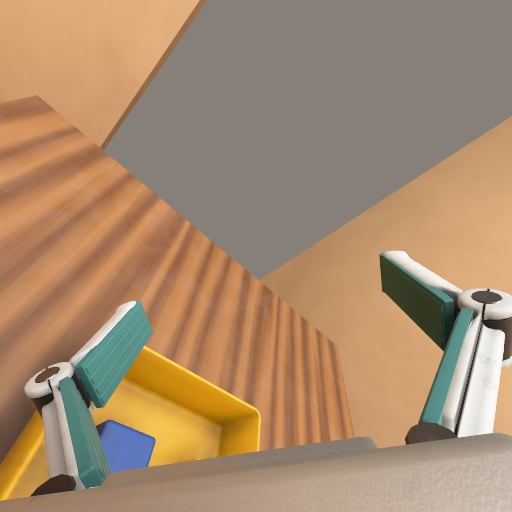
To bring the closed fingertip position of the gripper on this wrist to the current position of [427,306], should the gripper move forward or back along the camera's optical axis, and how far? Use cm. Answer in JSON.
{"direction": "back", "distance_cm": 5.3}

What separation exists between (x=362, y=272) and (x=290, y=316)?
0.835 m

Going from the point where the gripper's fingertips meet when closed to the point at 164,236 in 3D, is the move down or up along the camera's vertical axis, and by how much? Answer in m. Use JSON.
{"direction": "up", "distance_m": 0.056}

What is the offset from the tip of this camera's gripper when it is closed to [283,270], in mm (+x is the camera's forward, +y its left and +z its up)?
(1711, -183, -74)

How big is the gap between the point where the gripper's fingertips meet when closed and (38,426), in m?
0.179

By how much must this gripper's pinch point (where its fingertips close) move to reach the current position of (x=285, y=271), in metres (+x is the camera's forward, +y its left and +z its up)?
(1.685, -0.193, -0.079)

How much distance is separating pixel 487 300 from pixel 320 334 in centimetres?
63.8

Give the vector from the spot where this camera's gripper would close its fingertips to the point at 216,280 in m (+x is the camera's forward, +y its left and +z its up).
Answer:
(0.337, 0.074, -0.021)

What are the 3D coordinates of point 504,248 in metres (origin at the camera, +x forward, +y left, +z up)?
(0.949, -0.843, 0.025)

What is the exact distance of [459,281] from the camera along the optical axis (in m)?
0.987

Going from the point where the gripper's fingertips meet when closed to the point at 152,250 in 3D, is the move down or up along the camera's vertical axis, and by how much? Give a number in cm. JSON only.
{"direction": "up", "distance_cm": 3.2}

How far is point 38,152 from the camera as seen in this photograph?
0.370m

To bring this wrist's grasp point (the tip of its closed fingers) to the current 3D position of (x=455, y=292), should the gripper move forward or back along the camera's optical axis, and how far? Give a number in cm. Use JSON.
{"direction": "back", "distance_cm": 6.1}

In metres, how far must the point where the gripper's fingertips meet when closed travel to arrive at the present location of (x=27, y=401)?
0.225

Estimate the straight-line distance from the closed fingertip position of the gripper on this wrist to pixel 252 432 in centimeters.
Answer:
22.3

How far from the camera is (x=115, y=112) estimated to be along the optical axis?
4.331 feet

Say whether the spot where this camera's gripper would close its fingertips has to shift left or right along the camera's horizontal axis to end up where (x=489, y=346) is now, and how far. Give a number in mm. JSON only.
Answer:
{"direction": "right", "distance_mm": 72}

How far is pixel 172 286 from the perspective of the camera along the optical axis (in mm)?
421

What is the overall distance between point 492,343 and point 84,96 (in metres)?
1.663

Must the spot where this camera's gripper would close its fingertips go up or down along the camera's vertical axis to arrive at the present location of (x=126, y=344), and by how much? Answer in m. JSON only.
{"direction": "down", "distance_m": 0.024}
